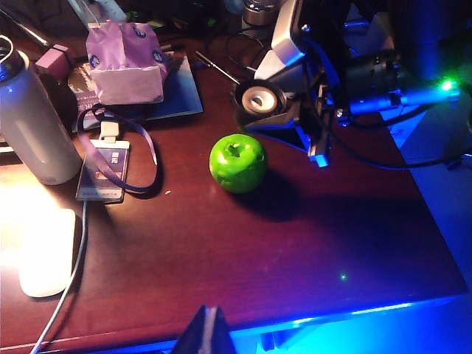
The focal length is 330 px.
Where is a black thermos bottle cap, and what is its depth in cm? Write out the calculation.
Position in the image: (257, 99)
Edge pixels: (234, 108), (283, 93)
Apparent size = √((283 − 234)² + (108 − 93)²) = 51 px
True size ≈ 6.2 cm
Depth = focal length × true size / apparent size = 330 × 6.2 / 51 = 40.1 cm
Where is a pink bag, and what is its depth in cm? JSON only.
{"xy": [126, 62], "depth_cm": 48.9}
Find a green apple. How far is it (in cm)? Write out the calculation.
Position in the image: (237, 163)
Edge pixels: (209, 156), (265, 170)
Apparent size = √((265 − 209)² + (170 − 156)²) = 58 px
True size ≈ 7.8 cm
Depth = focal length × true size / apparent size = 330 × 7.8 / 58 = 44.4 cm
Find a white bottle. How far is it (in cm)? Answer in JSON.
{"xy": [33, 125], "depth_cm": 38.1}
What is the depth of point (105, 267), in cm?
41.8
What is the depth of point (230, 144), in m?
0.451
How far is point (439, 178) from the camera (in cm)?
155.0
